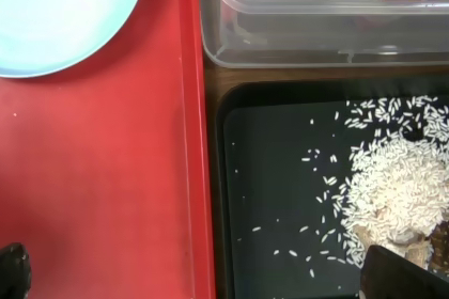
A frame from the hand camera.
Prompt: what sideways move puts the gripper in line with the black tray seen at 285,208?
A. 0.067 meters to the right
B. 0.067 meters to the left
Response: A

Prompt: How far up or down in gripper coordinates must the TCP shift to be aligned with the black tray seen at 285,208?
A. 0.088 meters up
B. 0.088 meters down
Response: B

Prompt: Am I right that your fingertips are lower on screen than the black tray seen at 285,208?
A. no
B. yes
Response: B

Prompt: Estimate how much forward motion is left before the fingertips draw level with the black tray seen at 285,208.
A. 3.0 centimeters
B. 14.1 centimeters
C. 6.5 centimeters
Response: B

